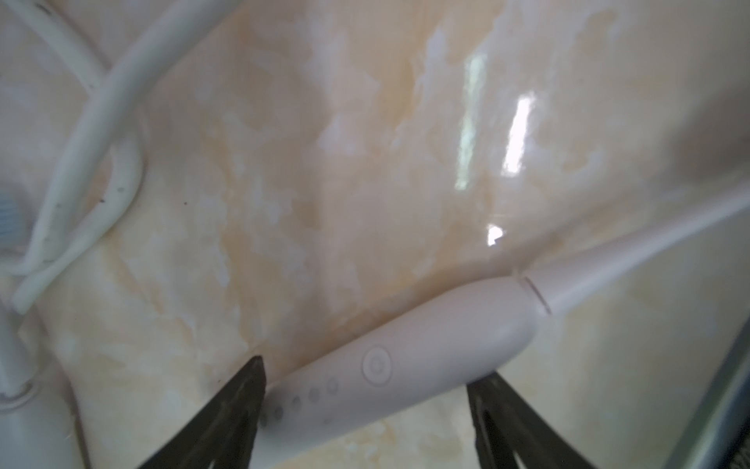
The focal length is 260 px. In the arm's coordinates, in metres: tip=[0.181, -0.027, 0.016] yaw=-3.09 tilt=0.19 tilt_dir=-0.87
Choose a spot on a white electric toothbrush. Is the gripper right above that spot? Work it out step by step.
White electric toothbrush: pixel (406, 358)
Where the gripper would land: (368, 374)
Offset right in the image: about 0.012 m
Offset up in the image: about 0.021 m
Image right, in the arm's axes = (cos(yaw), sin(yaw)) = (cos(-3.09), sin(-3.09)) = (-0.999, -0.052)
Image up, in the arm's axes = (-sin(yaw), cos(yaw)) = (0.052, -0.999)
Move = offset right * image right + offset up * image up = 0.012 * (-0.999, -0.052) + 0.021 * (0.052, -0.999) = (-0.011, -0.022) m
Goal = tip + move = (0.181, -0.027) + (-0.011, -0.022) = (0.170, -0.049) m
Length of the move = sqrt((-0.011)^2 + (-0.022)^2) = 0.025 m
Lined up (within 0.02 m)? 0.025 >= 0.02, so no
